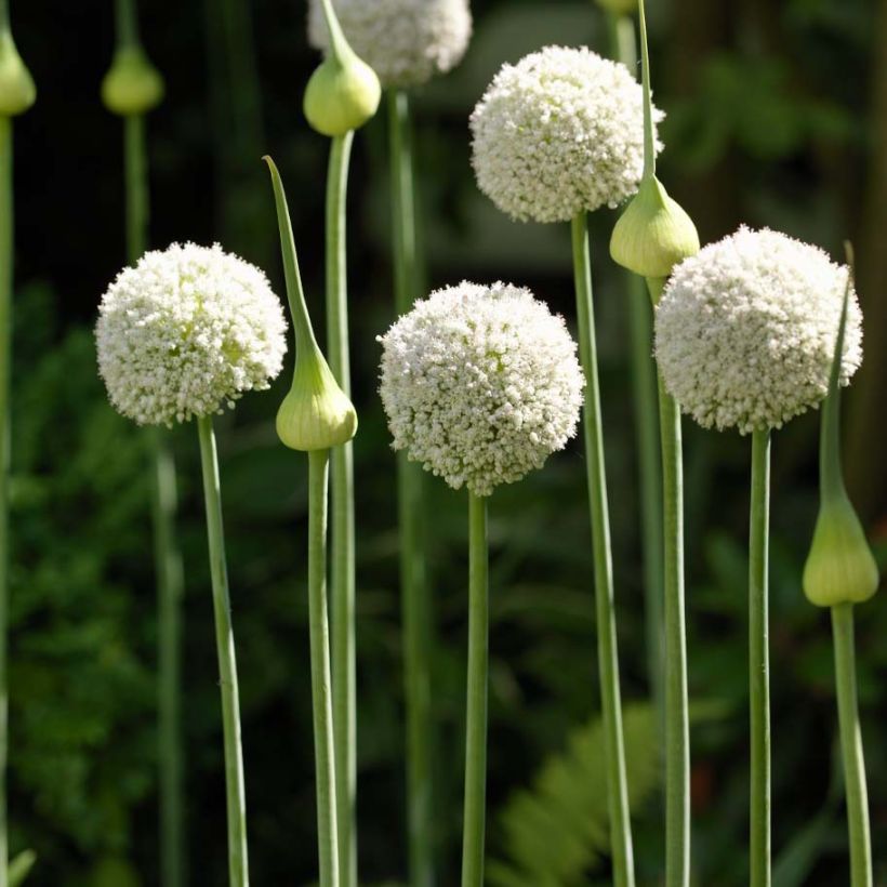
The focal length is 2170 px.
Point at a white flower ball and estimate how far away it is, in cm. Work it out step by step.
Pixel: (480, 384)
Endpoints: (454, 287), (506, 481)
Size in the image = √((506 - 454)² + (481 - 287)²) = 201 px
True size ≈ 6.7 cm
Distance = focal length × true size / size in the image = 2170 × 6.7 / 201 = 72.3 cm
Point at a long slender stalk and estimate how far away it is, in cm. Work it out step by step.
Pixel: (645, 424)
Endpoints: (623, 18), (661, 716)
Size in the image = √((661 - 623)² + (716 - 18)²) = 699 px
True size ≈ 33.5 cm
Distance = focal length × true size / size in the image = 2170 × 33.5 / 699 = 104.0 cm
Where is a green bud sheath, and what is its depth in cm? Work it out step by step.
Pixel: (836, 512)
Endpoints: (839, 603), (849, 278)
Size in the image = √((849 - 839)² + (603 - 278)²) = 325 px
True size ≈ 10.4 cm
Distance = focal length × true size / size in the image = 2170 × 10.4 / 325 = 69.4 cm
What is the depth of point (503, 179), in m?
0.799
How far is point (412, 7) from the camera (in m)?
0.950
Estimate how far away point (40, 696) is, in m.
1.330
